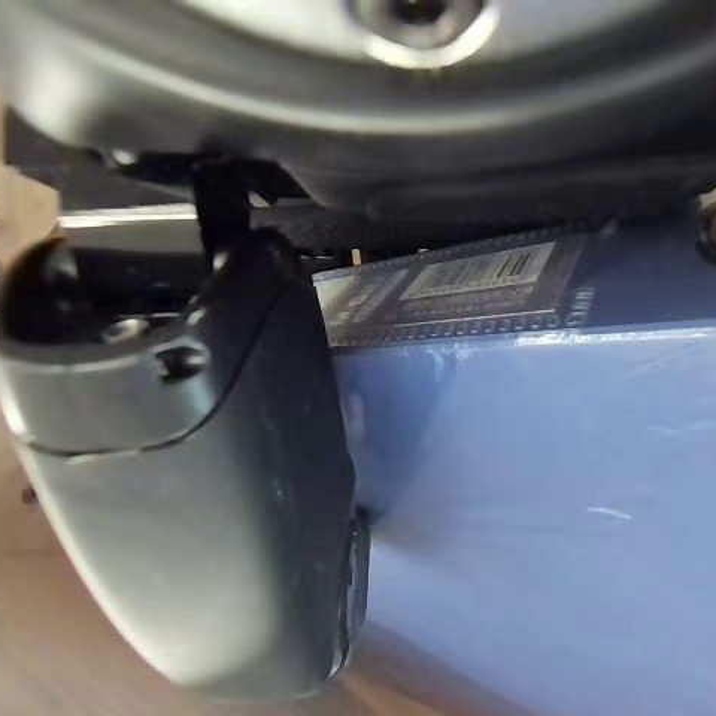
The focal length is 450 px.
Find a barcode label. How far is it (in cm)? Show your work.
Position in the image: (515, 267)
Opposite edges: (408, 285), (547, 262)
Span in pixels = √((547 − 408)² + (285 − 262)²) = 141 px
Real span ≈ 2.8 cm
Distance = focal length × real span ÷ span in pixels = 450 × 2.8 ÷ 141 = 8.9 cm
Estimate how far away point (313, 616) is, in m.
0.07
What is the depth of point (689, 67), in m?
0.04
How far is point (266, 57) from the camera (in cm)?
4.0
